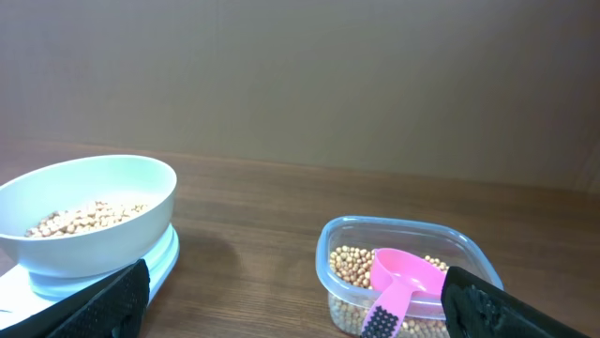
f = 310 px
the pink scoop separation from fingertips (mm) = 188
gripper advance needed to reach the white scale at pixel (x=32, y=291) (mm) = 137
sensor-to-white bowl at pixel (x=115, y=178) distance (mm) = 381
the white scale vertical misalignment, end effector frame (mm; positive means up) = -152
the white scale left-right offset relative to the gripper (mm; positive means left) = 250
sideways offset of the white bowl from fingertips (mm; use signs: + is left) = 231
